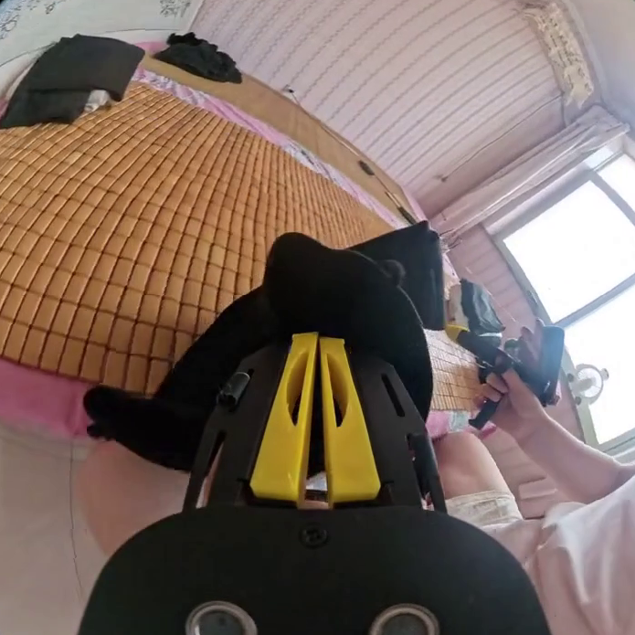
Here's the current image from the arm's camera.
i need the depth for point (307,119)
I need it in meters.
1.34
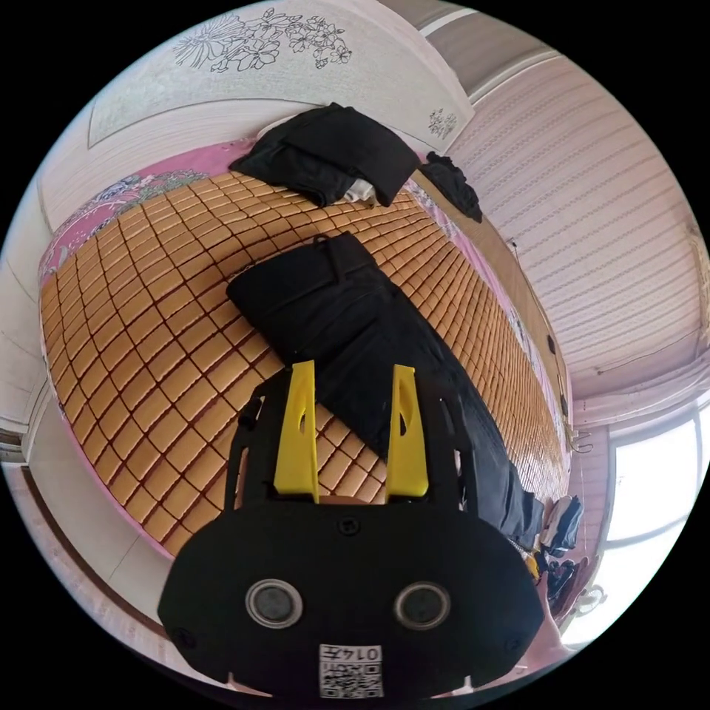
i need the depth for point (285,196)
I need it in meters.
0.27
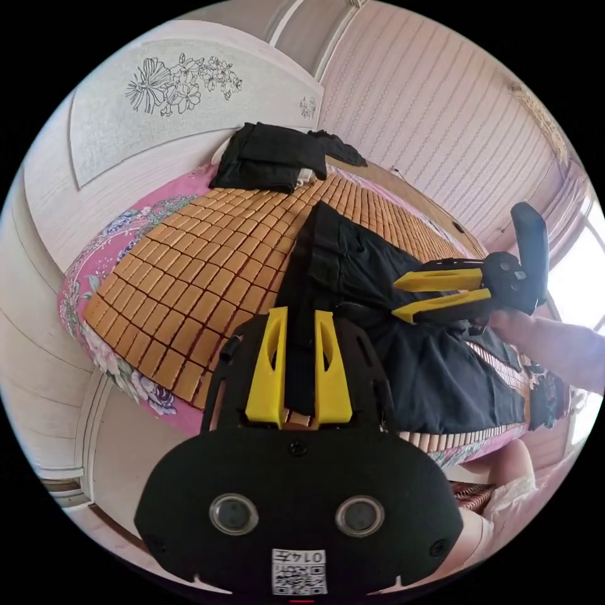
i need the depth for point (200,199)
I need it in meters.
0.29
